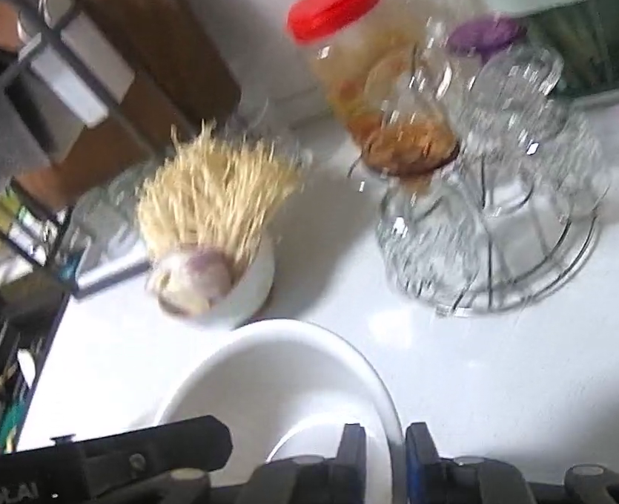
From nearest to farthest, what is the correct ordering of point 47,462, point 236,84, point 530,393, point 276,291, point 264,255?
point 47,462 < point 530,393 < point 264,255 < point 276,291 < point 236,84

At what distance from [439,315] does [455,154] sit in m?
0.14

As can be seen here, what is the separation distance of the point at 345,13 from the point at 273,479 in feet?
1.41

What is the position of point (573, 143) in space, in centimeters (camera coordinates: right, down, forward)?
(16.3, -7.1, 31.4)

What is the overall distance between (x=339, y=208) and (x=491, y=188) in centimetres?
22.4

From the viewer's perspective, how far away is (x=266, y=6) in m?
0.53

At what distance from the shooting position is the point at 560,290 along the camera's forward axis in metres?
0.35

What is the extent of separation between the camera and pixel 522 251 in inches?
14.20

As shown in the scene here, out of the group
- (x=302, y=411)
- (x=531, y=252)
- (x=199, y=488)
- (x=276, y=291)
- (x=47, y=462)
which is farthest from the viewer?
(x=276, y=291)

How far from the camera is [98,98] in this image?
462mm

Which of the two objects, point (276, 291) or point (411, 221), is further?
point (276, 291)

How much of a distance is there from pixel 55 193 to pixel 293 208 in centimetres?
35.0

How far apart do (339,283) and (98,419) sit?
301 millimetres

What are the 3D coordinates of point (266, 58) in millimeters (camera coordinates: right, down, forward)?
(-51, -212, 580)

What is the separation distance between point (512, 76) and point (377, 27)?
0.588 ft

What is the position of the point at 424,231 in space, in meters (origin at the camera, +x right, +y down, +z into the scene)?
(0.070, -0.013, 0.332)

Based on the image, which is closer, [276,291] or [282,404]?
[282,404]

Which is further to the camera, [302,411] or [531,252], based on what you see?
[531,252]

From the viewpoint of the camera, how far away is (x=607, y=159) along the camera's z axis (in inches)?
15.38

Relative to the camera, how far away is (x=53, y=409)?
598 mm

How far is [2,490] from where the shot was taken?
0.344 feet

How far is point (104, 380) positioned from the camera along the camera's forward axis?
0.57m

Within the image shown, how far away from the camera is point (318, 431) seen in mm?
179
